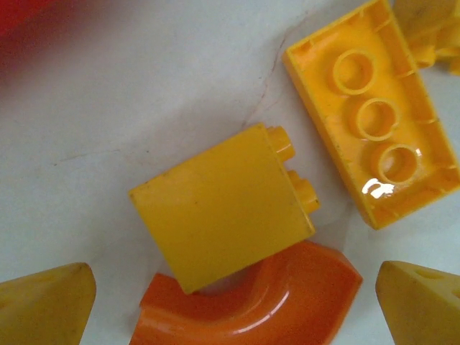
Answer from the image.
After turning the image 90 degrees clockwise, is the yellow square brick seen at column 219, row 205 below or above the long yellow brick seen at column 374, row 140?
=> above
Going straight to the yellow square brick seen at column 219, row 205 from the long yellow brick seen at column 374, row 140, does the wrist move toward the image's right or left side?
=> left
